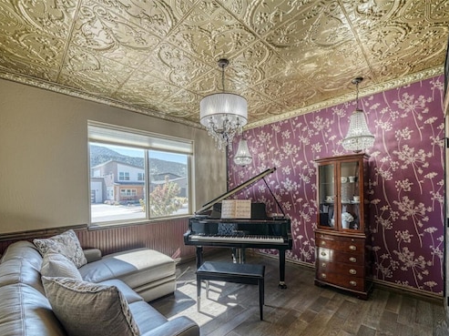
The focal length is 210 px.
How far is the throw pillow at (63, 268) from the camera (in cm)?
151.6
